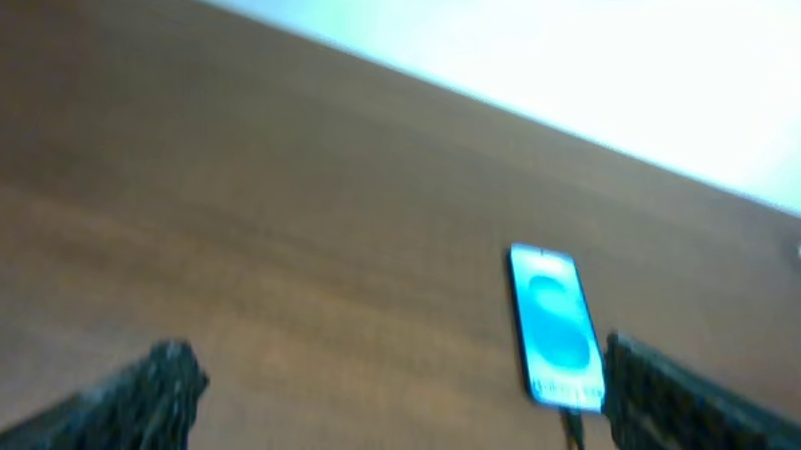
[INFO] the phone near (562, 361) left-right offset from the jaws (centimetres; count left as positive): -13.2
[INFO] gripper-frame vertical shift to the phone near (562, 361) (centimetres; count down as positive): 20.1
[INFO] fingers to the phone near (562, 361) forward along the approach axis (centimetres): 20.0
